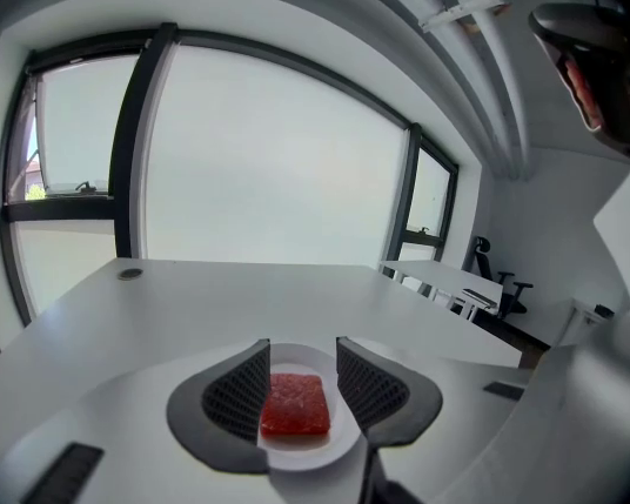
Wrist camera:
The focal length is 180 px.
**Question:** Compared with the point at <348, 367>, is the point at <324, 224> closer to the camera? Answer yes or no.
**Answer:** No

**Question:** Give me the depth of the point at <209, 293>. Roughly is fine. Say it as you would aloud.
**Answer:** Thirty-five centimetres

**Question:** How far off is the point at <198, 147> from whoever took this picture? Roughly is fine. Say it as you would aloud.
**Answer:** Sixty-two centimetres

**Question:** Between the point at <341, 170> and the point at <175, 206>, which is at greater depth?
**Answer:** The point at <341, 170>

